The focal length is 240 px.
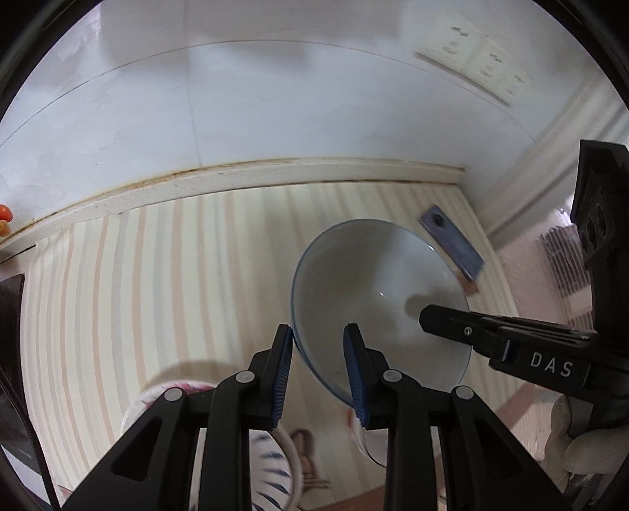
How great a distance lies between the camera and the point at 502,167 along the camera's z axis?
427mm

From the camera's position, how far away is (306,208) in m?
0.405

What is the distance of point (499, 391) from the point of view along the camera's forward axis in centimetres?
32.8

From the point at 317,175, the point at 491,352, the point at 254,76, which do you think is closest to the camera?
the point at 491,352

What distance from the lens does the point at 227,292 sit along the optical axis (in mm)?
321

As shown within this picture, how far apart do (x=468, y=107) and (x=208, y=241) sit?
50.9 cm

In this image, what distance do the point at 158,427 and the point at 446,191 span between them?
64.1 cm

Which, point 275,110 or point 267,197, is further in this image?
point 267,197

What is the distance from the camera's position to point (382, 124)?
33.3cm

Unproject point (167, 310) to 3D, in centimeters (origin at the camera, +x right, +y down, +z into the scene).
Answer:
(-20.9, 6.2, 29.0)

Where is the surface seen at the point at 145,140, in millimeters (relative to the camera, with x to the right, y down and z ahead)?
(-234, -173, 237)

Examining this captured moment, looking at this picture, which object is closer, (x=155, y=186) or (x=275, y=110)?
(x=275, y=110)

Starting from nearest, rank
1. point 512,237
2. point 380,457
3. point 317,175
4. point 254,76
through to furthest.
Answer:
1. point 254,76
2. point 380,457
3. point 317,175
4. point 512,237

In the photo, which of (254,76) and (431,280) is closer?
(431,280)

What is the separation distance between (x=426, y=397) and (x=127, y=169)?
426mm

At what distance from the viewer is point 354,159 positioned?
40.0cm

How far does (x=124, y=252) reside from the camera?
30.6cm

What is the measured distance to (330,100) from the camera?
0.276 meters

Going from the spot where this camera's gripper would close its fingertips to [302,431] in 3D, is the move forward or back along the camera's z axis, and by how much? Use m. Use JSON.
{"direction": "forward", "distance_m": 0.130}

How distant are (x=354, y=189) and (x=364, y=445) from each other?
17.13 inches

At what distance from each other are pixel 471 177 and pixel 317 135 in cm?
43.5

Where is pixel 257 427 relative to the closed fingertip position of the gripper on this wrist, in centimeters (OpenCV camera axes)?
(-1.9, 1.8, -6.5)

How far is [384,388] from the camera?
73 mm

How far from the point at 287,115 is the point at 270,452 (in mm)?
439

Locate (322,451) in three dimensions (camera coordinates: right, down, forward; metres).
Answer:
(0.008, 0.244, 0.251)

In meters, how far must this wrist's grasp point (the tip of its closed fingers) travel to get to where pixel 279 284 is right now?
0.217

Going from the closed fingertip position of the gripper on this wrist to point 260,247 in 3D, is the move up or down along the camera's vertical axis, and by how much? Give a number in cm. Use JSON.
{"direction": "up", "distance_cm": 6.3}
